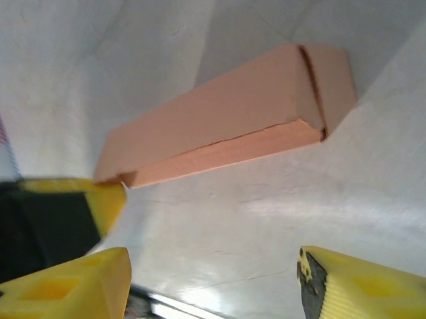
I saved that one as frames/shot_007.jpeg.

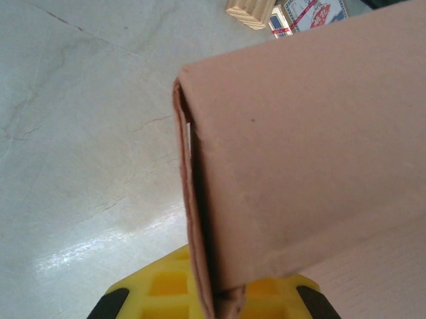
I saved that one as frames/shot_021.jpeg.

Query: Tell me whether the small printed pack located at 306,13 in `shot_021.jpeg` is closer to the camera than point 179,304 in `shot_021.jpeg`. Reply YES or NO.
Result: NO
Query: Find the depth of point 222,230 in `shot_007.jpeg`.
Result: Looks like 0.296 metres.
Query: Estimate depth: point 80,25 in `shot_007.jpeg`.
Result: It's roughly 0.335 metres from the lens.
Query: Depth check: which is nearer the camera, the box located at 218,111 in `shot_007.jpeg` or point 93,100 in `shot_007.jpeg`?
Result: The box located at 218,111 in `shot_007.jpeg` is closer to the camera.
